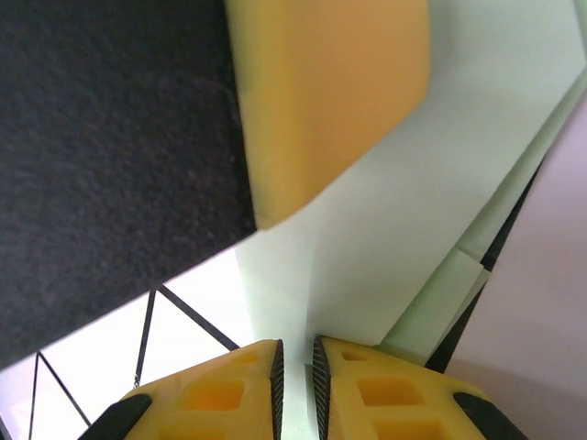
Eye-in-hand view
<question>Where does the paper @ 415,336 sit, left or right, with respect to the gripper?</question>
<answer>right</answer>
